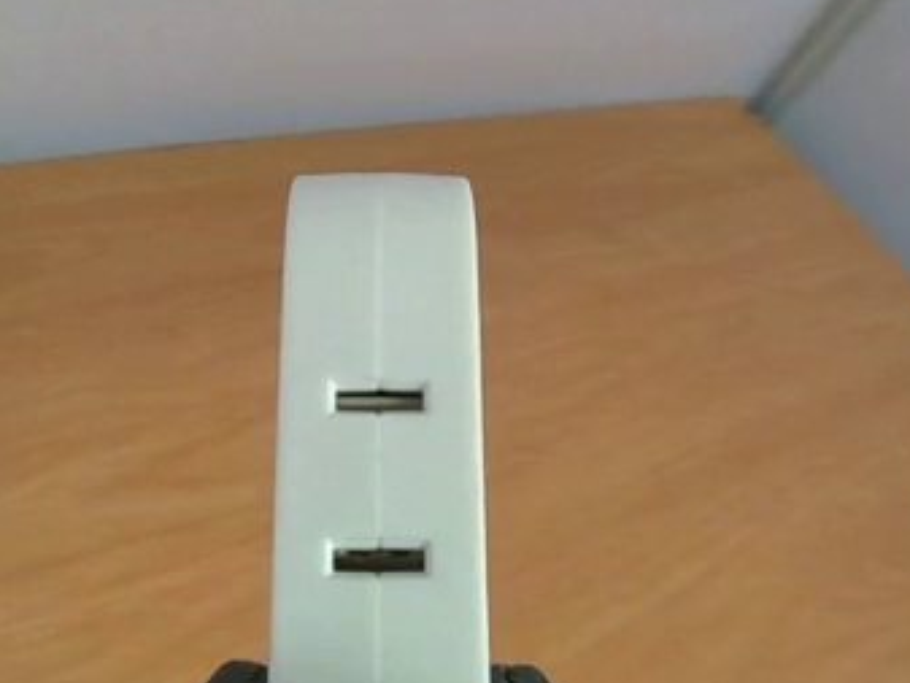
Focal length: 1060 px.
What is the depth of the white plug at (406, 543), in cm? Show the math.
True size ≈ 1.6 cm
Opposite edges: (276, 543), (484, 543)
Size in the image = 484 − 276 = 208 px
Distance from the camera = focal length × true size ÷ size in the image = 1060 × 1.6 ÷ 208 = 8.2 cm
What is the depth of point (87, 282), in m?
0.464
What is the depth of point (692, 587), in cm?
49.7
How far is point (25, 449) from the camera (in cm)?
39.8
